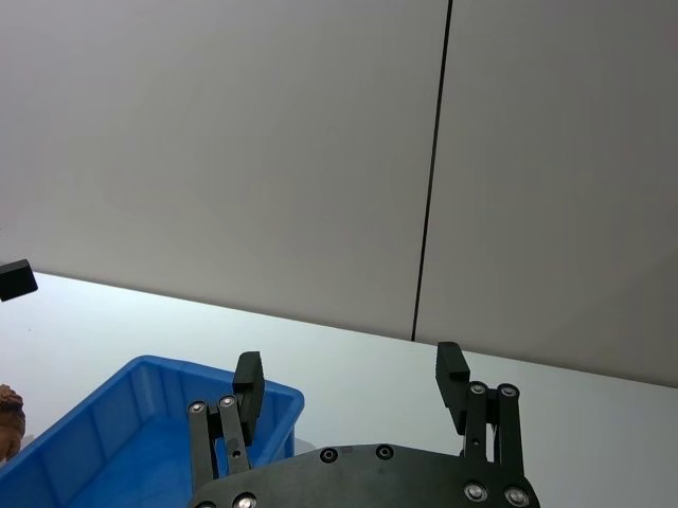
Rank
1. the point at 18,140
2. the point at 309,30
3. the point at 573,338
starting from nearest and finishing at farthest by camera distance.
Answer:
the point at 309,30 → the point at 573,338 → the point at 18,140

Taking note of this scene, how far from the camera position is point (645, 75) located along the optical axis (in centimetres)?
39.2

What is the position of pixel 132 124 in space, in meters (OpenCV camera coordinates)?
(-0.283, -0.180, 0.573)

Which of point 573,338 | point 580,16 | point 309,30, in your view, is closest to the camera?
point 580,16

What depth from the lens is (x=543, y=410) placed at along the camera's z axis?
0.453 metres

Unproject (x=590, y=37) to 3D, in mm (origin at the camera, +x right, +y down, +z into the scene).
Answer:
(242, -207, 394)

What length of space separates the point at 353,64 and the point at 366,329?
344 millimetres

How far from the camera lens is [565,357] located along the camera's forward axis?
52.0cm

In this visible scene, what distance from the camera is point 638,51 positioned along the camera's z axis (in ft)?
1.269

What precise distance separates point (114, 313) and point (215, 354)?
0.189m

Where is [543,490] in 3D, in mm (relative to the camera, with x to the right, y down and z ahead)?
(181, 207, 362)

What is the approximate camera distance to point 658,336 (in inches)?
18.72

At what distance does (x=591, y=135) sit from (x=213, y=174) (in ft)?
1.487

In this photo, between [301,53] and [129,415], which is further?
[301,53]

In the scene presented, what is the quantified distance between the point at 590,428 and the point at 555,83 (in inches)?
14.04

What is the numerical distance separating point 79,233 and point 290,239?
36.2 centimetres

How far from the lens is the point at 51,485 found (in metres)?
0.319

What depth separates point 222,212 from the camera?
586 millimetres

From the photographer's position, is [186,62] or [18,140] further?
[18,140]

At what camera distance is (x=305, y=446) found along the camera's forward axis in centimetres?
40.4

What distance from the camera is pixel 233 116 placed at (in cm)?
53.2

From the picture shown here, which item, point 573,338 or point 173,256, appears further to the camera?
point 173,256

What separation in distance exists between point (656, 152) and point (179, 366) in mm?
513
